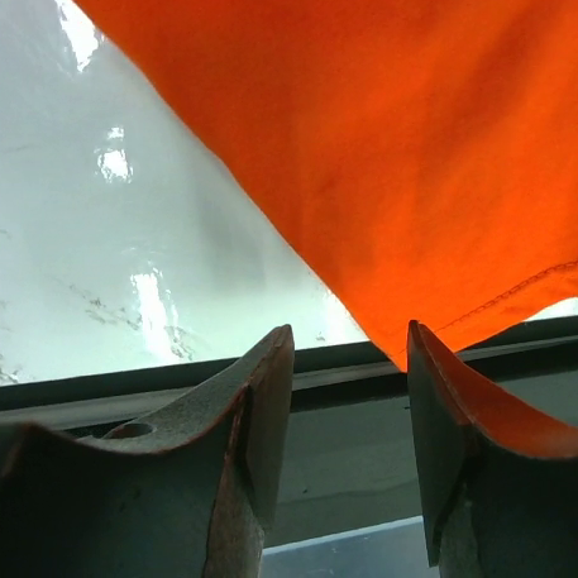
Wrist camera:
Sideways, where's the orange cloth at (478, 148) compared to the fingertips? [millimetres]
Roughly 38 mm to the right.
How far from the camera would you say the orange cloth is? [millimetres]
Estimated at 143 mm.
